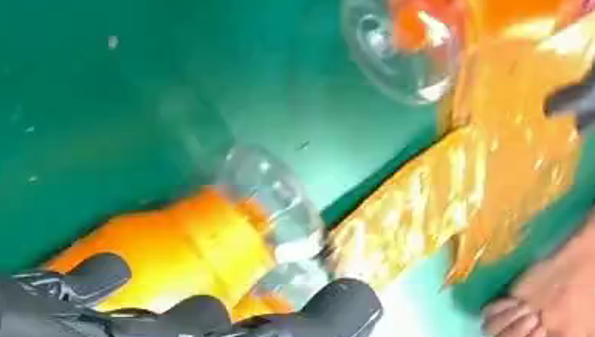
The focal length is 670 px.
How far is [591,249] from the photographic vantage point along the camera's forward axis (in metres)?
0.78

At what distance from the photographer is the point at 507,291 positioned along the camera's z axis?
2.644ft

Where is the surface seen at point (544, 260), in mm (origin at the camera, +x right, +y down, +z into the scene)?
(277, 104, 812)

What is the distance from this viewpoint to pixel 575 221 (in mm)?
821

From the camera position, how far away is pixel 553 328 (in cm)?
76.8

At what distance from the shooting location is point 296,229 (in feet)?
1.06

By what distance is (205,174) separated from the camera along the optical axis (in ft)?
1.13

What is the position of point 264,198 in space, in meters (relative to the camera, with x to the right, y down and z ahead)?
(-0.017, 0.014, 0.318)

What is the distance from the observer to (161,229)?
299mm

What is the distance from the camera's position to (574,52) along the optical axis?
1.714 feet

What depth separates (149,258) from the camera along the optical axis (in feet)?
0.95
